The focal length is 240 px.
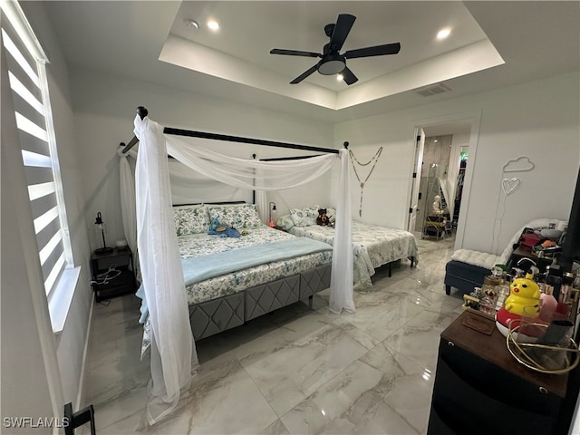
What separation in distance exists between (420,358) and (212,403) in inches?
66.1

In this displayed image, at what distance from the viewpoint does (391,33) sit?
99.3 inches

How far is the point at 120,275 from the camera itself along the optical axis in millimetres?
2906

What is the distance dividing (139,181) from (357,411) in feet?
6.75

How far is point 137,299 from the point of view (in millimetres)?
2869

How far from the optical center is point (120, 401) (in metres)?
1.59

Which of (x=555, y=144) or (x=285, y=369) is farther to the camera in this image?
(x=555, y=144)

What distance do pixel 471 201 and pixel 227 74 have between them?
152 inches

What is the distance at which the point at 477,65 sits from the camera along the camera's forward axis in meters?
2.69

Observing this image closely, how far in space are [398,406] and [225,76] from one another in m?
3.71

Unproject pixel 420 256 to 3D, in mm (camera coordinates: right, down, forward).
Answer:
(2513, 762, 4605)

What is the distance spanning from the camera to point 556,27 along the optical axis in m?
1.86

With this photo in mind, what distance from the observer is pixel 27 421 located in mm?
487

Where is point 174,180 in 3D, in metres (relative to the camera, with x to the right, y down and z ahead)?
(-1.70, -0.54, 3.50)

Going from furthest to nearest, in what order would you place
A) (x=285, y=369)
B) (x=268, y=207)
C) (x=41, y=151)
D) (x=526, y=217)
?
1. (x=268, y=207)
2. (x=526, y=217)
3. (x=285, y=369)
4. (x=41, y=151)

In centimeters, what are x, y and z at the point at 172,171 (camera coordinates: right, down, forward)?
(-169, -66, 342)

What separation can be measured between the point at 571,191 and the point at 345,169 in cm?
268

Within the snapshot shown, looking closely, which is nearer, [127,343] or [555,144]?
[127,343]

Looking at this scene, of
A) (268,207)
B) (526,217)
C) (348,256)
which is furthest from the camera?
(268,207)

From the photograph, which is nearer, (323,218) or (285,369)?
(285,369)

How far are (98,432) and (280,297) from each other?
147cm

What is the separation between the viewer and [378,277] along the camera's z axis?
11.9 feet

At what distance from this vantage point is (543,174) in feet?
9.63
